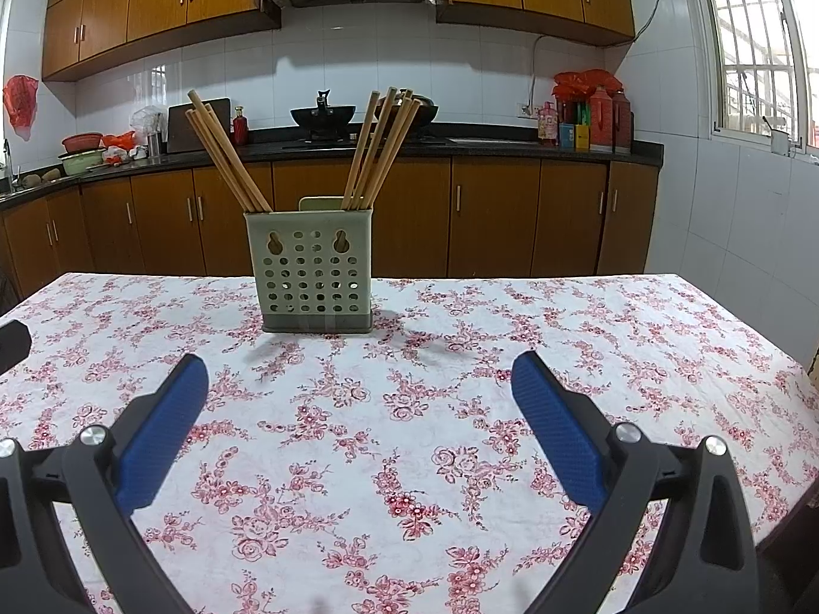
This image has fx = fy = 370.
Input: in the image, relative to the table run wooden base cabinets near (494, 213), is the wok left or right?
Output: Left.
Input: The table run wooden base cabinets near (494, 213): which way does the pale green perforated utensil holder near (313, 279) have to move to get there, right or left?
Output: Right.
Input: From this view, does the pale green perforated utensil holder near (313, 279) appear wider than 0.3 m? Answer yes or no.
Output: No.
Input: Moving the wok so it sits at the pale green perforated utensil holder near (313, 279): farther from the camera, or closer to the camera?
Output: Closer.
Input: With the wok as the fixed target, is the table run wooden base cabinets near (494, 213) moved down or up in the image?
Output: Up.
